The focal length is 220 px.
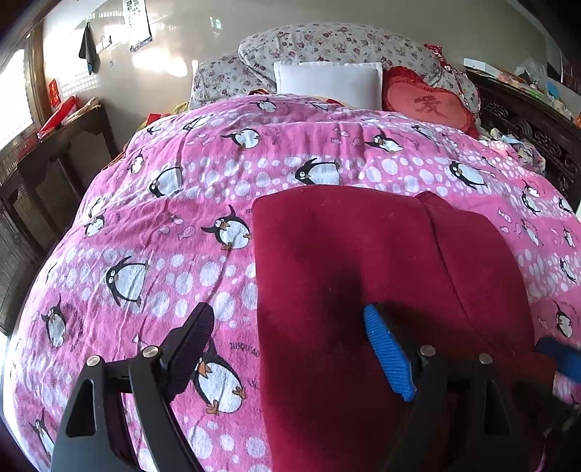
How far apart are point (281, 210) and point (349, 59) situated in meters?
0.88

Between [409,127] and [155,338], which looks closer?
[155,338]

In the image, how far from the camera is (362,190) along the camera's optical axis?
14.7cm

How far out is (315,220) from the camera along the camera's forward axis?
0.14 metres

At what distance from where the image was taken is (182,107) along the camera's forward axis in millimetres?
1081

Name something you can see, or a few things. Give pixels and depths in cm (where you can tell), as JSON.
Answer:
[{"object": "red heart cushion", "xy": [425, 105], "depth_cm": 58.2}, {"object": "dark cloth", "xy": [89, 49]}, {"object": "dark carved wooden cabinet", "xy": [526, 123]}, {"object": "dark side table", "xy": [65, 145]}, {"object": "pink penguin quilt", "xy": [181, 225], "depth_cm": 21.7}, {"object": "white pillow", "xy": [326, 84], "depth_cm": 60.4}]

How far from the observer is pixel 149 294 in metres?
0.17

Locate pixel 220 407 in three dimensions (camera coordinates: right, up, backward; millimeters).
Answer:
(-44, -107, -112)

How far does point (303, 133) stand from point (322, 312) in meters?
0.23

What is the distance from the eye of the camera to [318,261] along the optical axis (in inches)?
4.91

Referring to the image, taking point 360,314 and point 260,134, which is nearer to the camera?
point 360,314

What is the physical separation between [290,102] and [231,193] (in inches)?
10.05

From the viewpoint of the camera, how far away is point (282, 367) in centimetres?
9.6

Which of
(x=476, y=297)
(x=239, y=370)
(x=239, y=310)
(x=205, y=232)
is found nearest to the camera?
(x=476, y=297)

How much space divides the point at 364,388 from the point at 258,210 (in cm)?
14.1

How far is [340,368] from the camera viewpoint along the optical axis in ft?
0.30

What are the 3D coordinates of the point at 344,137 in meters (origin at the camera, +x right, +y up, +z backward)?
(0.072, 0.137, -0.258)

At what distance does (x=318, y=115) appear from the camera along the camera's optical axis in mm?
368
